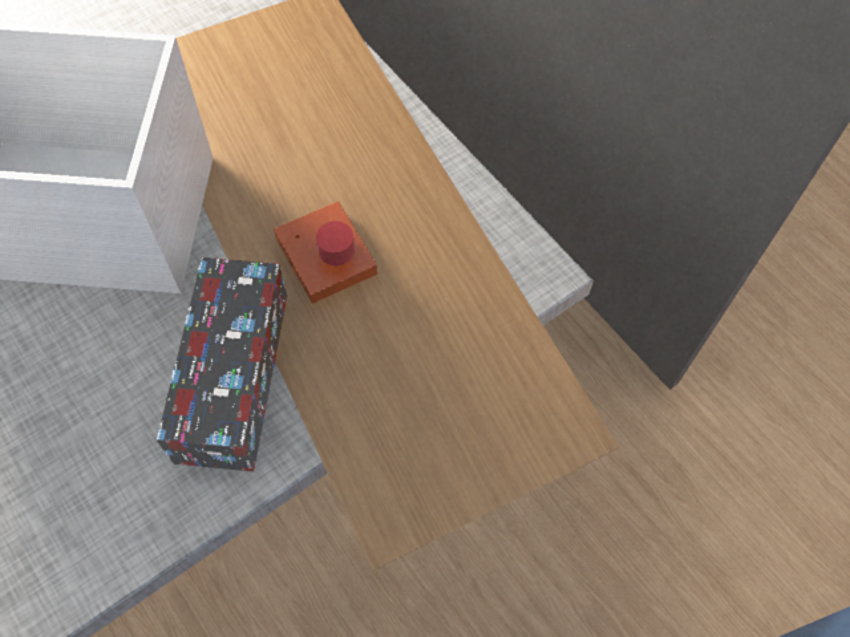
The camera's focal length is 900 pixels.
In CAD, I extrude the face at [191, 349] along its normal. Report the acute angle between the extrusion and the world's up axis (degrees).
0

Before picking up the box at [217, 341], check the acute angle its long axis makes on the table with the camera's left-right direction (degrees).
85

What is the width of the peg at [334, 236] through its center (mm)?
33

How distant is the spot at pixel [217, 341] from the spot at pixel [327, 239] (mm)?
138

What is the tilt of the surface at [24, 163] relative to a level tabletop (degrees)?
0

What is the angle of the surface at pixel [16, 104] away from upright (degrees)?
0

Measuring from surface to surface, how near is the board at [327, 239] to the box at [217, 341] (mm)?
16

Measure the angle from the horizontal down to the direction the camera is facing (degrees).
62

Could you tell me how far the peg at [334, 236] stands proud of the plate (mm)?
22

